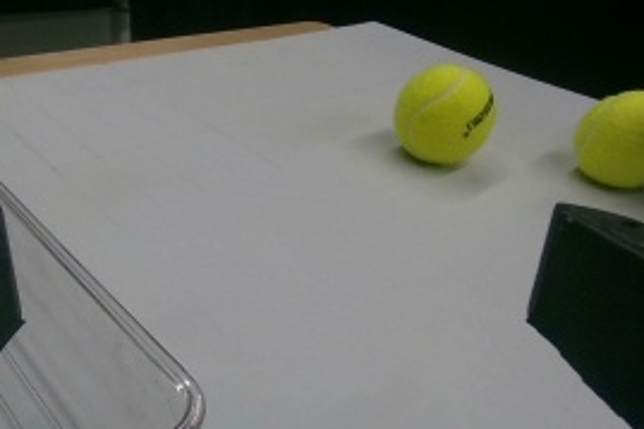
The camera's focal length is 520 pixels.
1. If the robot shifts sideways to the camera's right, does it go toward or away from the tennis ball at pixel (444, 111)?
Toward.
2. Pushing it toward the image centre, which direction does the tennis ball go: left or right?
Left.
